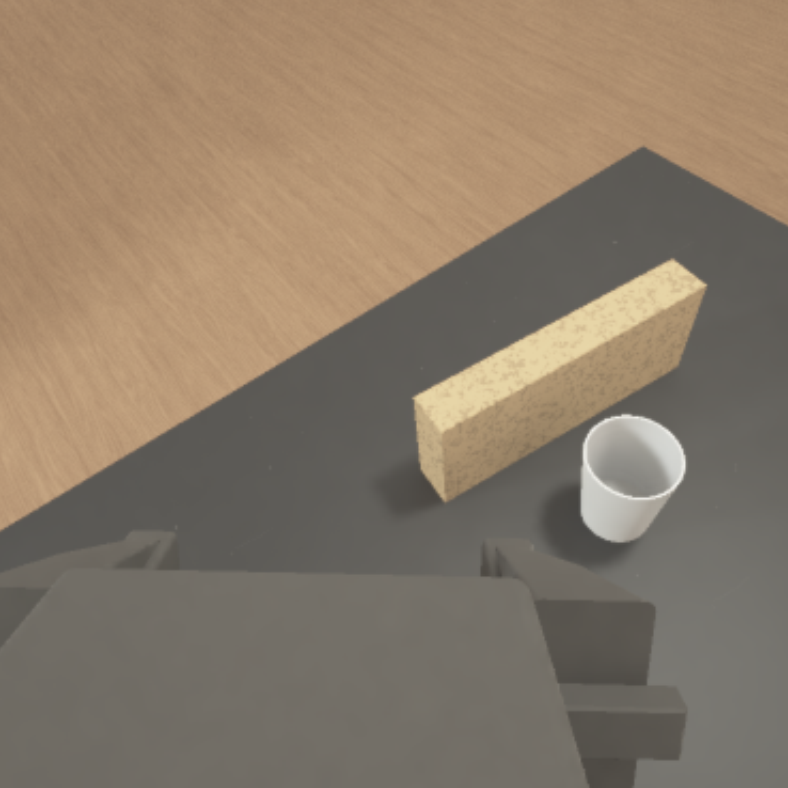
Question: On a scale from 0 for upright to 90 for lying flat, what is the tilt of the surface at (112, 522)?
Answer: 90°

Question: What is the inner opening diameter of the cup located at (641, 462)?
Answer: 49 mm

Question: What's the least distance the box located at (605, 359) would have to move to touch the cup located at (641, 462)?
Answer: 33 mm

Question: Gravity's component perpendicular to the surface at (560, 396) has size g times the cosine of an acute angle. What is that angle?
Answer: 90°

